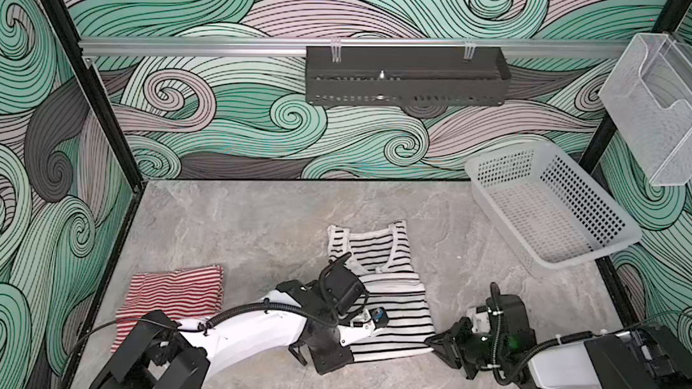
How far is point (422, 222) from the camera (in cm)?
115.7
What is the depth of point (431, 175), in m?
1.27
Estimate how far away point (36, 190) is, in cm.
87.5
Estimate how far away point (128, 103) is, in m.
1.09
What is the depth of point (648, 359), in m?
0.54
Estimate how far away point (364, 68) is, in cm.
96.5
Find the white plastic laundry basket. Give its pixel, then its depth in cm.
(550, 214), 115.7 cm
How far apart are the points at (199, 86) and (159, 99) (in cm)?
10.7
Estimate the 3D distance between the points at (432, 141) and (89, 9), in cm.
81.5
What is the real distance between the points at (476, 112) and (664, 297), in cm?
56.3
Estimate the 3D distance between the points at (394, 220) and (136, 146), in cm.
68.1
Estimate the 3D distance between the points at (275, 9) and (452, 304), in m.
0.71
